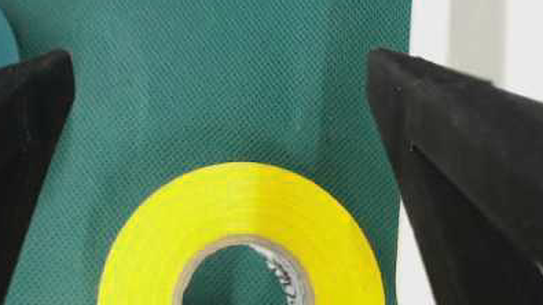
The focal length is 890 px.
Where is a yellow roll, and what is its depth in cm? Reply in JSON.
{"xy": [241, 202], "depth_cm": 23.1}
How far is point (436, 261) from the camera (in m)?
0.123
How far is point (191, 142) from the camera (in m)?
0.252
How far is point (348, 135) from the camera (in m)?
0.257
